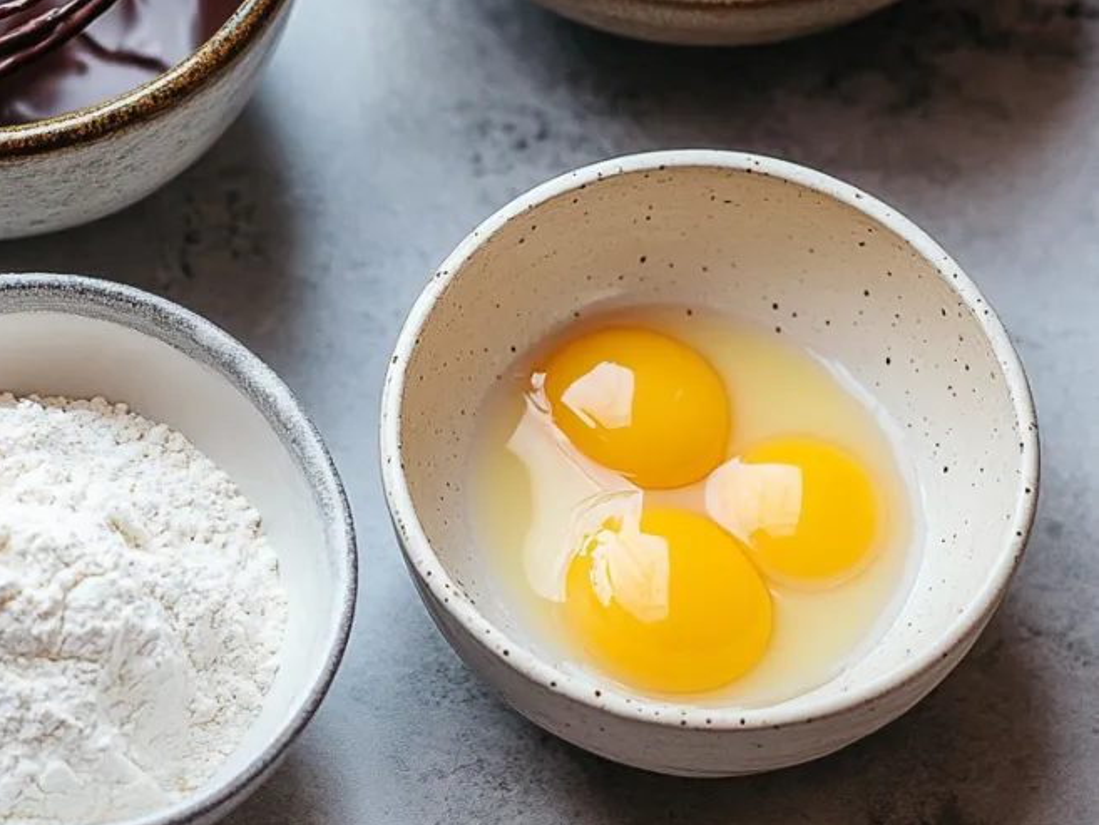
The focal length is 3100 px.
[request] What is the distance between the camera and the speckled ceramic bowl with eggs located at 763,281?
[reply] Around 65.7 centimetres.
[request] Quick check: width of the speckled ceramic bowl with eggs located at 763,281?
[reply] 13.3 centimetres, roughly.
